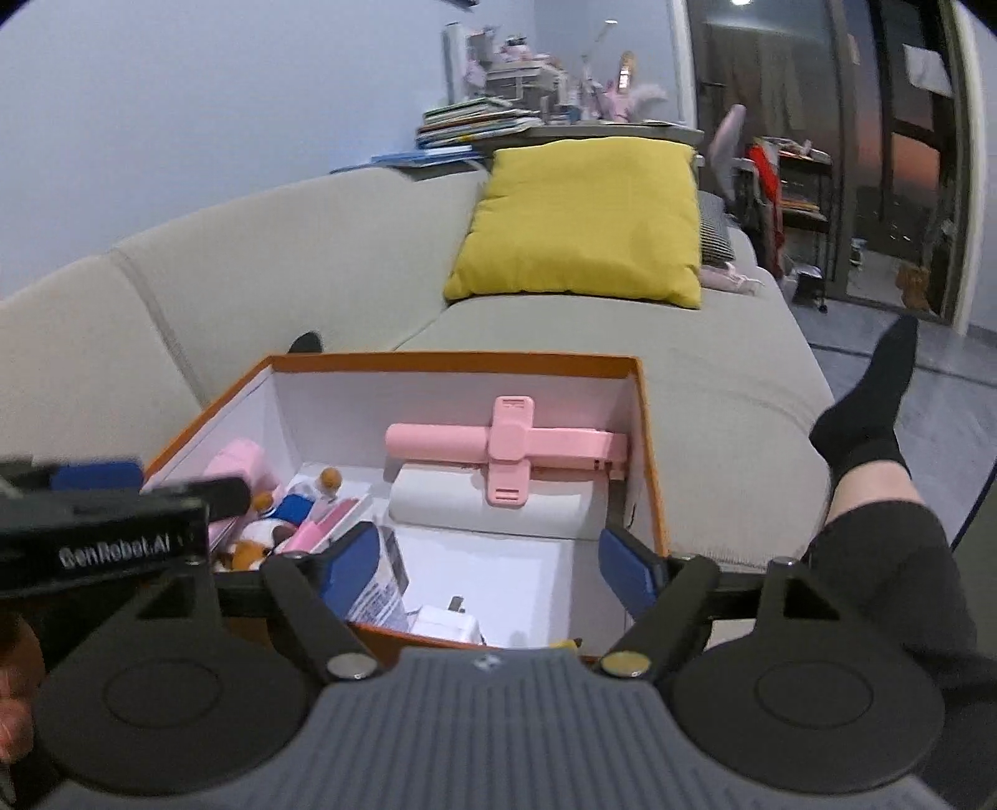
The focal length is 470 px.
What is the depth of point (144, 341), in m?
0.362
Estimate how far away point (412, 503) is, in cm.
32.4
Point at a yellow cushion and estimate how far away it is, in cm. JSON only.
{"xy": [600, 215], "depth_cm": 71.8}
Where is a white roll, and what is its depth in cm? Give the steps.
Location: (566, 505)
Opposite edges: (390, 496), (607, 506)
Apparent size = sqrt((607 - 390)^2 + (506 - 496)^2) = 217 px
True size ≈ 15.1 cm
Distance from the camera = focal length * true size / apparent size = 470 * 15.1 / 217 = 32.7 cm
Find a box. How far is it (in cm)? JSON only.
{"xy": [327, 409], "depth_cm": 35.6}
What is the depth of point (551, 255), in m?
0.715
